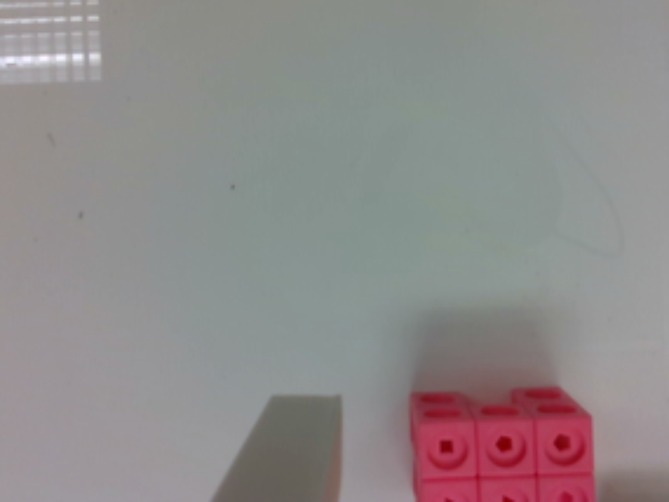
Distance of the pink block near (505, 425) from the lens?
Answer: I'd estimate 24.4 cm.
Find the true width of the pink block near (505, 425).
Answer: 1.9 cm, roughly.
